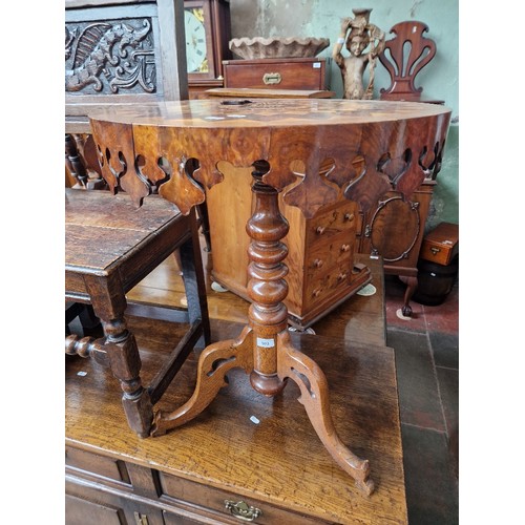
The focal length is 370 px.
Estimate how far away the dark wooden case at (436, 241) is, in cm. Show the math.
Edges: (442, 222), (442, 265)
Physical span ≈ 25.8 cm
Span in the image = 265 - 222 = 43 px
Depth = focal length × physical span / span in the image = 370 × 25.8 / 43 = 222.0 cm
